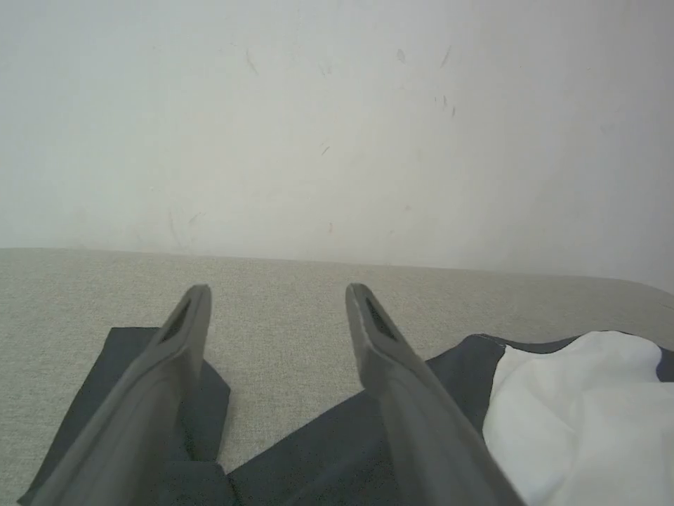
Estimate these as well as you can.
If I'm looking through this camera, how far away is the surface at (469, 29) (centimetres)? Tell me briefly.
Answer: Somewhere near 47.6 cm.
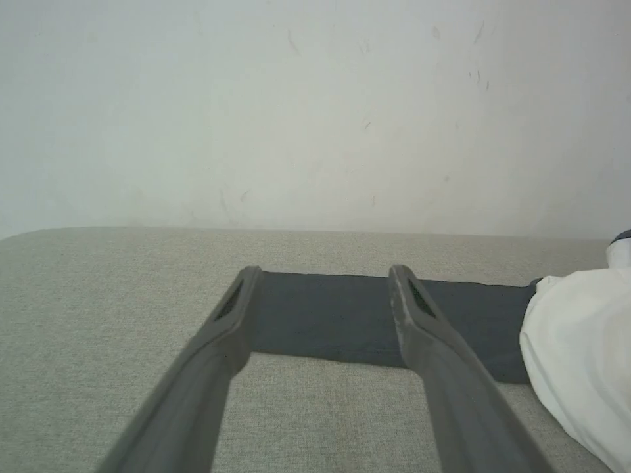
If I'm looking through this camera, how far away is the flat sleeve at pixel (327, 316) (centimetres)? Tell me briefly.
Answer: Somewhere near 28.7 cm.
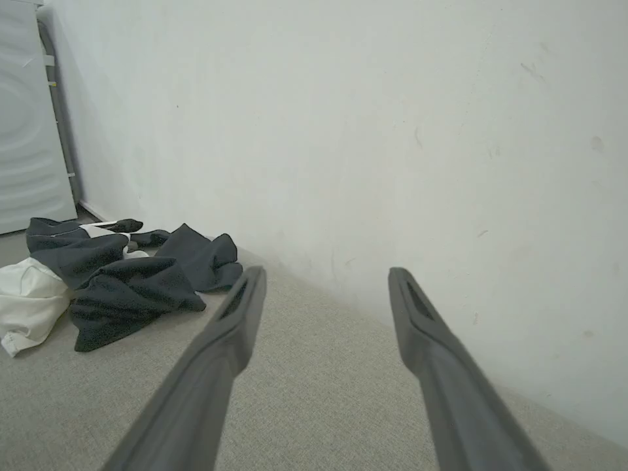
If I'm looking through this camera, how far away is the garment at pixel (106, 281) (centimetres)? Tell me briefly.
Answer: Somewhere near 32.9 cm.
